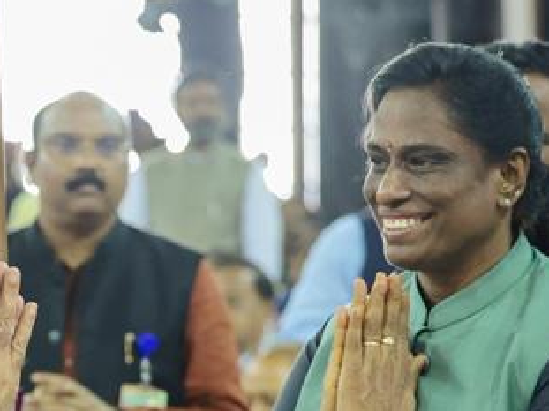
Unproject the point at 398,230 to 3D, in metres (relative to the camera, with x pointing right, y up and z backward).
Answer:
(0.17, -0.03, -2.90)

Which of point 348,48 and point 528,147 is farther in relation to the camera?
point 348,48

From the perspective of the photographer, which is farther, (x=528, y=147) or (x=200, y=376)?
(x=200, y=376)

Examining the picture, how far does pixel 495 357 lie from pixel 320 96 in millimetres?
6776

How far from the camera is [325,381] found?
284 centimetres

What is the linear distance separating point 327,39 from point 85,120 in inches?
192

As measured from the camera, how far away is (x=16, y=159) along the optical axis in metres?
10.1

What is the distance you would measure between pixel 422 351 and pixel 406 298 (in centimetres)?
10

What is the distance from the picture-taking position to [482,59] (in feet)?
9.63

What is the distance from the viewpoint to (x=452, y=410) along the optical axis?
2793mm

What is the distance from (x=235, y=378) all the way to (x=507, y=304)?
1743 mm

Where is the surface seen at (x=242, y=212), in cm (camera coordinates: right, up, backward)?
(-14, -3, -937)

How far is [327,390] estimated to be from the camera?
282 centimetres

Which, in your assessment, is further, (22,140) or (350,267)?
(22,140)

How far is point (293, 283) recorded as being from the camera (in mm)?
9283

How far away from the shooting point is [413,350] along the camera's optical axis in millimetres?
2900

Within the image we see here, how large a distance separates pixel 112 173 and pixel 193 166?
14.8 ft

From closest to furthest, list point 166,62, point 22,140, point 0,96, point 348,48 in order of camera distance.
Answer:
1. point 0,96
2. point 348,48
3. point 22,140
4. point 166,62

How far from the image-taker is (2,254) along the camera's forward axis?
105 inches

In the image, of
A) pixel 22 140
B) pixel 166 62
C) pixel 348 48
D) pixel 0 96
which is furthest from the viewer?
pixel 166 62

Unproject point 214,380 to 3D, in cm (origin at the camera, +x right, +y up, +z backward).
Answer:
(-13, -38, -450)

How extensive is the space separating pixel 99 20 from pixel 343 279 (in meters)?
9.48

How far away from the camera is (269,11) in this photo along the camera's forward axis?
46.5 feet
